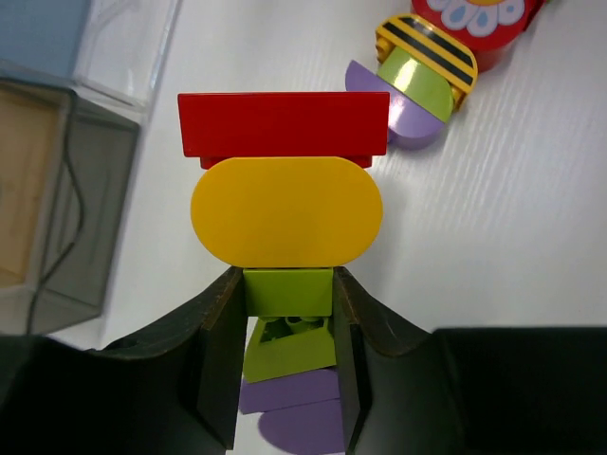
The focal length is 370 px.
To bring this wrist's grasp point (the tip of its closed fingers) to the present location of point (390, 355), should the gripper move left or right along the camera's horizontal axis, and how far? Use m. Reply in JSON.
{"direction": "right", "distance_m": 0.017}

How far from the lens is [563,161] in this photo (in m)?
0.209

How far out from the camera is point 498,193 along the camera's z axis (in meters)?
0.217

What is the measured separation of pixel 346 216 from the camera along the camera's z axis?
122 millimetres

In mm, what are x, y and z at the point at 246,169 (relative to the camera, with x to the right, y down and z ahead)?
(-19, -18, 117)

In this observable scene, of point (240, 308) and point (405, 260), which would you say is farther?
point (405, 260)

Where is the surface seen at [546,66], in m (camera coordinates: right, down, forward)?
(0.137, -0.092, 0.211)

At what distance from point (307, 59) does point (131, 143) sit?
0.467ft

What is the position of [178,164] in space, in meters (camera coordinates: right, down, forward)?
(-0.093, -0.046, 0.269)

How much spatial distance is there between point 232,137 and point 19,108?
0.241m

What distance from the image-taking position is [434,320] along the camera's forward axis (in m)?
0.226

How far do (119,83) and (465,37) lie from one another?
0.244 meters

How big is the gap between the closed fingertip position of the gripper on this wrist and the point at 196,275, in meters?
0.138

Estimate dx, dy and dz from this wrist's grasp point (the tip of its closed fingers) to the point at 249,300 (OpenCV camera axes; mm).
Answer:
(-14, 8, -16)

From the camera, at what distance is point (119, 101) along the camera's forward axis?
0.281m

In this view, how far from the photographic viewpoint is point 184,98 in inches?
4.35

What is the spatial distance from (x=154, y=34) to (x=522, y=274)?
300 mm

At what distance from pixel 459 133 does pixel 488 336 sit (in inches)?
8.43

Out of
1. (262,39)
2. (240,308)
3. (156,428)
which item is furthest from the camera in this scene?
(262,39)

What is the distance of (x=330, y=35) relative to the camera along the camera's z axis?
24.2 centimetres

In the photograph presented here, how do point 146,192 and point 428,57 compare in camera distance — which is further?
point 146,192

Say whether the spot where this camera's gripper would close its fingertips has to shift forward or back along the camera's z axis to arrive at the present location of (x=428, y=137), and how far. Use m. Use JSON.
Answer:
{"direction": "forward", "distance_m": 0.056}

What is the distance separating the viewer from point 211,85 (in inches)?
10.34

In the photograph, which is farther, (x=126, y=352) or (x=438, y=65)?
(x=438, y=65)

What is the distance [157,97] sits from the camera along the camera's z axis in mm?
273

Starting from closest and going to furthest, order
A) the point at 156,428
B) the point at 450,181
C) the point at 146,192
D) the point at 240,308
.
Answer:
the point at 156,428
the point at 240,308
the point at 450,181
the point at 146,192

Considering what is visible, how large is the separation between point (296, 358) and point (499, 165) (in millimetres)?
164
